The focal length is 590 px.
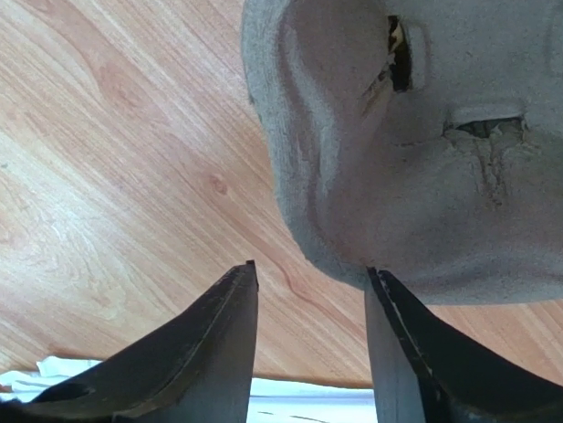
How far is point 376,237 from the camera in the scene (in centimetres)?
15.4

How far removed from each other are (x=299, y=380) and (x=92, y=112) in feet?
0.52

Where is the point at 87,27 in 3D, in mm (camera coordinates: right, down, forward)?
(-65, -61, 200)

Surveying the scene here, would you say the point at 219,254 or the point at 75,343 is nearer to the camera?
the point at 219,254

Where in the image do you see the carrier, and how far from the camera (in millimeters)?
(562, 89), 155 millimeters

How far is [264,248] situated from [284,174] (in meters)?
0.12

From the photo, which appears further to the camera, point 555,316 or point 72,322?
point 72,322

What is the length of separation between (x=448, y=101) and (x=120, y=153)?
0.12 m

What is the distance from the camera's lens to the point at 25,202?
0.813 feet

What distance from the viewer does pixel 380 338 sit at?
0.12 metres

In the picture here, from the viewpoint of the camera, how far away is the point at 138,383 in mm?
78

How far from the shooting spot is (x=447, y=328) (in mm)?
98

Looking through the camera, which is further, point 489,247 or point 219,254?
point 219,254

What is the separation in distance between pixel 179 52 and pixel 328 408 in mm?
187

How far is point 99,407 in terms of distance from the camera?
66 millimetres

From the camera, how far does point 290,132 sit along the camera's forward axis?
0.406ft

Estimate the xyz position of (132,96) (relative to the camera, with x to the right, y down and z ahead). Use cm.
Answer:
(-5.3, -4.1, 21.2)

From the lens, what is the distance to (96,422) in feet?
0.15
